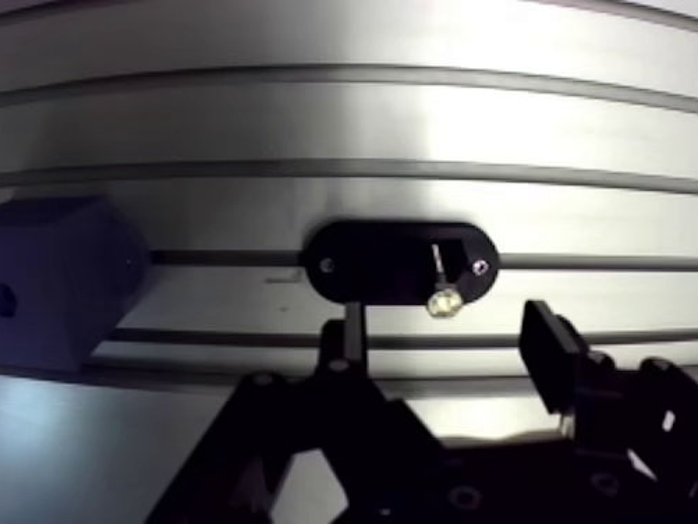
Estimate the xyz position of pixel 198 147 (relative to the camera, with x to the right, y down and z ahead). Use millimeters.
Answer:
(-80, -61, 272)

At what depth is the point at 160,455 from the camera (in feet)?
1.070

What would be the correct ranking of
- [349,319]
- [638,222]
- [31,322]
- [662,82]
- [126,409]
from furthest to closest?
1. [126,409]
2. [638,222]
3. [662,82]
4. [31,322]
5. [349,319]

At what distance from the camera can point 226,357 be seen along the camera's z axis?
31.2 cm

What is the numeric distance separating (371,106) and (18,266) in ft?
0.633

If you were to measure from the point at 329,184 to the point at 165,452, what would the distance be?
0.206 meters

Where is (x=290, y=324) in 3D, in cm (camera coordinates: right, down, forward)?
(-3.3, 3.5, 30.3)

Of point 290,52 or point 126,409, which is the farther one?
point 126,409

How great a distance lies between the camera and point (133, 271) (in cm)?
28.4

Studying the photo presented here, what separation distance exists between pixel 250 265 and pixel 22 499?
0.292 meters

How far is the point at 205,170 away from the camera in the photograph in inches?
11.14

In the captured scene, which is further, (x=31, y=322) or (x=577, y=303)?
(x=577, y=303)

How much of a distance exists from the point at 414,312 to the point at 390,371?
41mm

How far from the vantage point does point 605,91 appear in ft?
0.881

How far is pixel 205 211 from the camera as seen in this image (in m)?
0.283

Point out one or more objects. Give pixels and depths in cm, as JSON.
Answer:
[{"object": "dark blue cube", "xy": [35, 279], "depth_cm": 22.2}, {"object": "black oval holder", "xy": [378, 262], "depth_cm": 27.6}, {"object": "small silvery bolt", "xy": [443, 304], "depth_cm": 24.6}, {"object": "slotted aluminium table", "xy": [321, 124], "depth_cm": 26.9}]

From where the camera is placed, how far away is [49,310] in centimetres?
22.7

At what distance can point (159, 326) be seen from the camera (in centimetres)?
30.6
